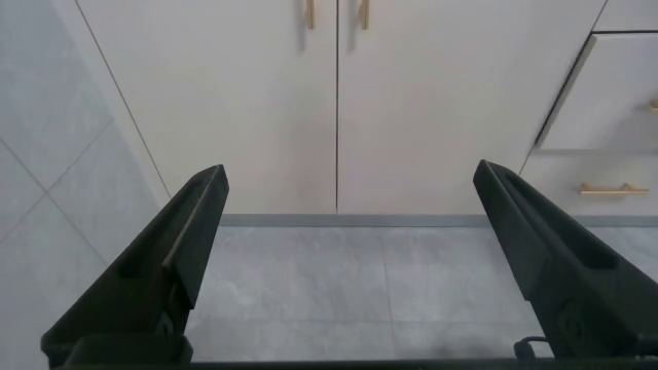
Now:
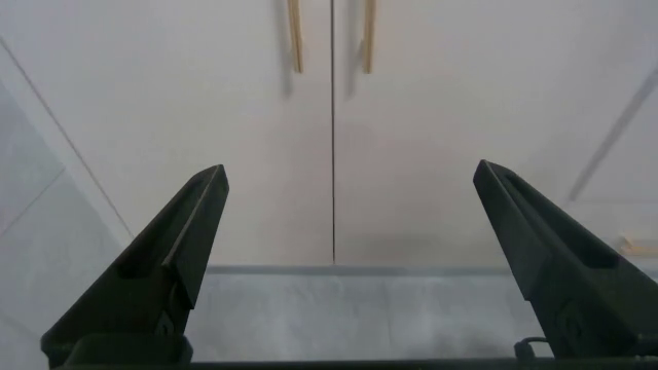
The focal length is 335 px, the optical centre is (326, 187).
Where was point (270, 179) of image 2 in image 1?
[285, 127]
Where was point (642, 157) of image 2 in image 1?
[590, 107]
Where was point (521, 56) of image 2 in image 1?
[485, 16]
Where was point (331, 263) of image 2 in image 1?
[334, 211]
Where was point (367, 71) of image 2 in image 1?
[365, 26]
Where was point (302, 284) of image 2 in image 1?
[308, 235]
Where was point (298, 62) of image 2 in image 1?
[311, 20]
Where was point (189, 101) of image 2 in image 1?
[223, 55]
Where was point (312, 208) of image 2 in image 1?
[318, 154]
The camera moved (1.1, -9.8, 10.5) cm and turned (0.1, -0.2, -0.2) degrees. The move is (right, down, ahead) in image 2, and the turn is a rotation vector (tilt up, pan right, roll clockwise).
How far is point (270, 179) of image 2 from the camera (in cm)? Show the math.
Same point in image 1: (285, 127)
Lens distortion: small
Without the rotation = (285, 127) rotated by (-0.1, 0.2, 0.2) degrees = (286, 127)
Disparity in y = 127 - 179 = -52 px
Pixels from centre = 127 - 187 = -60 px
Depth = (focal length × move down - pixels from centre × move ahead) / disparity = (335 × (-9.8) - (-60) × 10.5) / (-52) = (-3283 - (-630)) / (-52) = -2653 / (-52) = 51.0 cm
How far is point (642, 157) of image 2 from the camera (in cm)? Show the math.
Same point in image 1: (590, 107)
Lens distortion: small
Without the rotation = (590, 107) rotated by (-0.1, 0.2, 0.2) degrees = (592, 108)
Disparity in x = 592 - 642 = -50 px
Pixels from centre = 592 - 326 = 266 px
Depth = (focal length × move right - pixels from centre × move ahead) / disparity = (335 × 1.1 - 266 × 10.5) / (-50) = (368.5 - 2793) / (-50) = -2424.5 / (-50) = 48.5 cm
